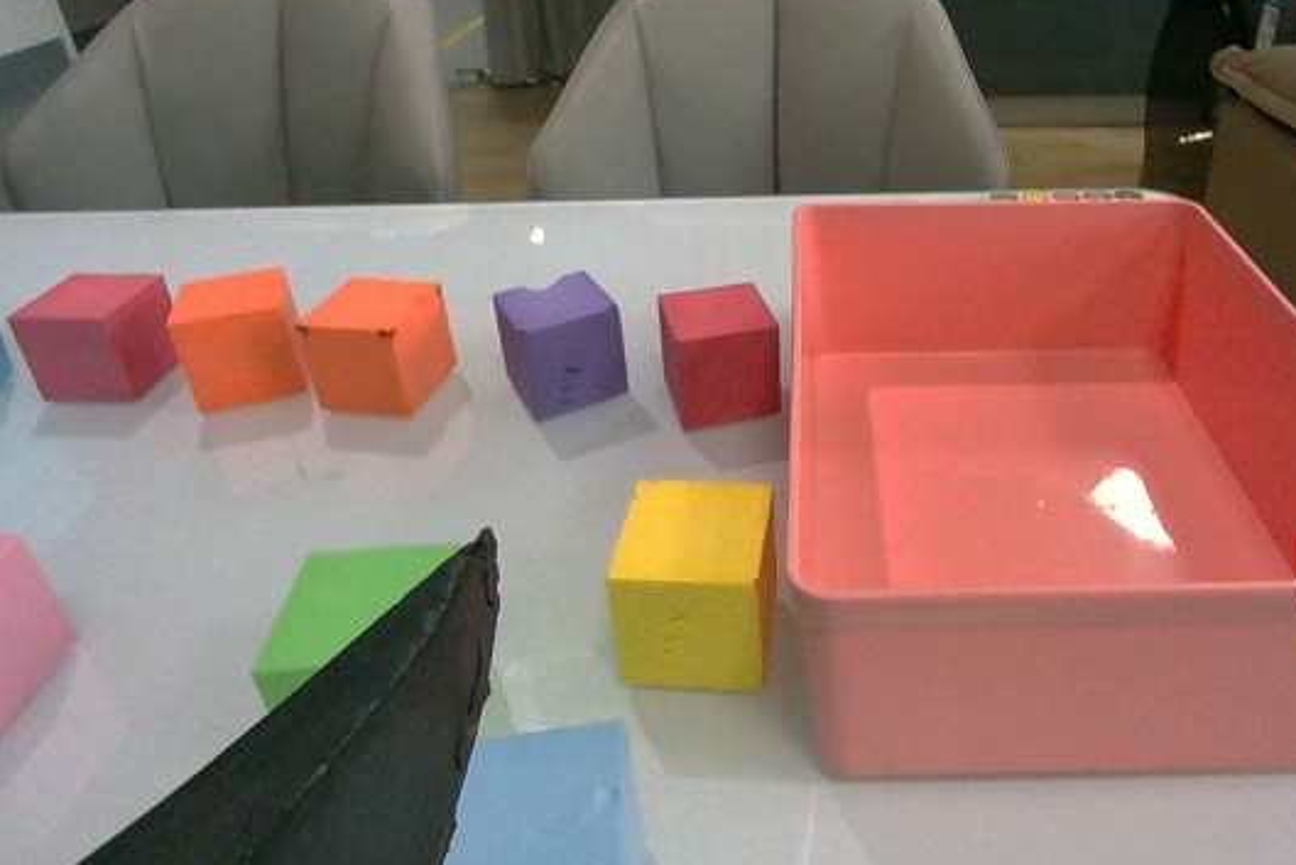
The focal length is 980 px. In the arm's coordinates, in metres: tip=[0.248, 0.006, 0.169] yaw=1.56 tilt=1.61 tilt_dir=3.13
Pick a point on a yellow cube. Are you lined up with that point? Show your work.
Yellow cube: pixel (692, 579)
Where the gripper would land if lowered straight down: below the image
Gap right in the image ≈ -0.050 m
Gap up in the image ≈ 0.210 m
Image right, in the arm's axes = (cos(yaw), sin(yaw)) = (cos(1.56), sin(1.56)) = (0.011, 1.000)
Image up, in the arm's axes = (-sin(yaw), cos(yaw)) = (-1.000, 0.011)
Move = gap right × image right + gap up × image up = -0.050 × (0.011, 1.000) + 0.210 × (-1.000, 0.011) = (-0.211, -0.048) m
New position = tip + move = (0.248, 0.006) + (-0.211, -0.048) = (0.037, -0.042) m
Distance to move = √((-0.211)² + (-0.048)²) = 0.216 m
Lined up (within 0.02 m)? 0.216 ≥ 0.02, so no
